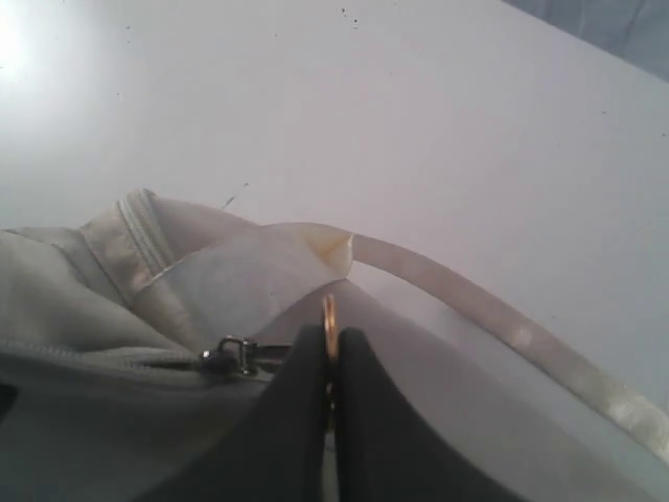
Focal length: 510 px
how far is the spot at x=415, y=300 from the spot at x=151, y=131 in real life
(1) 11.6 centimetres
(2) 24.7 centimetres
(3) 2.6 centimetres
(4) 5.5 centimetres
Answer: (2)
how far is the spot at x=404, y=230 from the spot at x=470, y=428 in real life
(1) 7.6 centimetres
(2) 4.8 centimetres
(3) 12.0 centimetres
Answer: (3)
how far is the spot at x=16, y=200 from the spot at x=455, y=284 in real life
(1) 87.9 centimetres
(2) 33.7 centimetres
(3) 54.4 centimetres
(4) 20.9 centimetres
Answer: (2)
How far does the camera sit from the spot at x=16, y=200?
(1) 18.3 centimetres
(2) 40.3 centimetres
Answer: (2)
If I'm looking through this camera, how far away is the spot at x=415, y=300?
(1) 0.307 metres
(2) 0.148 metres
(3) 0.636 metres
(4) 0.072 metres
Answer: (1)
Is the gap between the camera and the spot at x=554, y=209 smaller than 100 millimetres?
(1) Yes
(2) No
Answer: (2)
